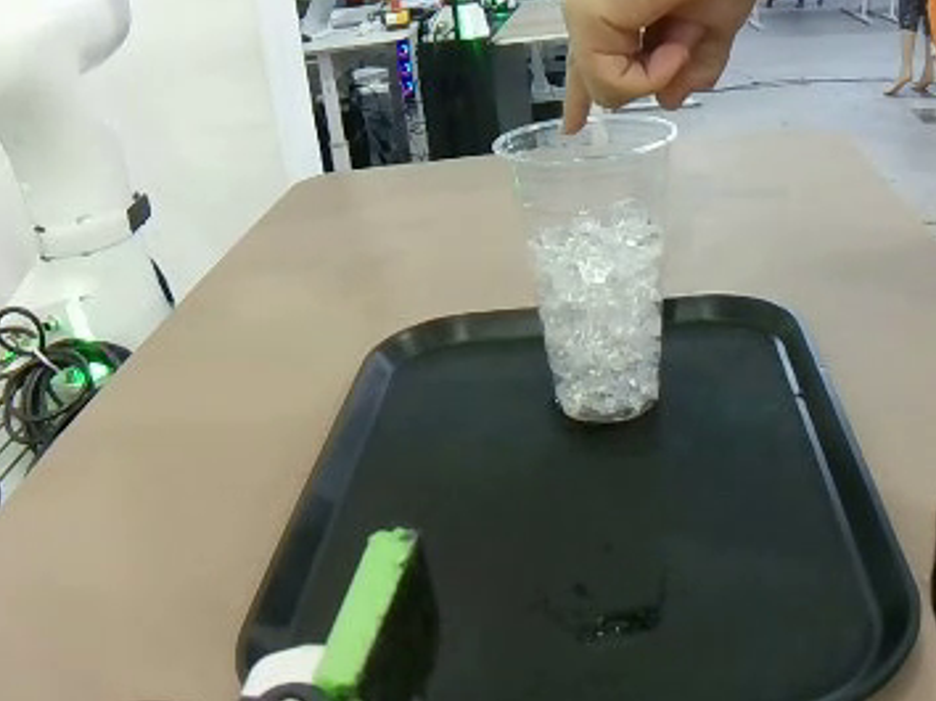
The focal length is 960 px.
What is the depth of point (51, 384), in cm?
78.9
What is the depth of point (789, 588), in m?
0.344
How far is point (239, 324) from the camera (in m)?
0.661
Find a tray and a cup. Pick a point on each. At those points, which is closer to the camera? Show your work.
Tray: pixel (823, 630), depth ≈ 32.0 cm
Cup: pixel (598, 271), depth ≈ 43.7 cm
Depths: 32.0 < 43.7
Closer to the camera: tray
